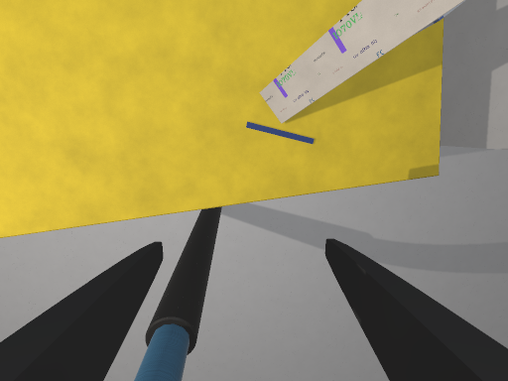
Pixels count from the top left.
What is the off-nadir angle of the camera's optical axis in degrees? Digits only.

13

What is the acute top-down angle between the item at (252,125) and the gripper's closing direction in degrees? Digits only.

14

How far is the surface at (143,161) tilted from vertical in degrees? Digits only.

90

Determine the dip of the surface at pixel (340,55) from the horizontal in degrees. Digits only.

47

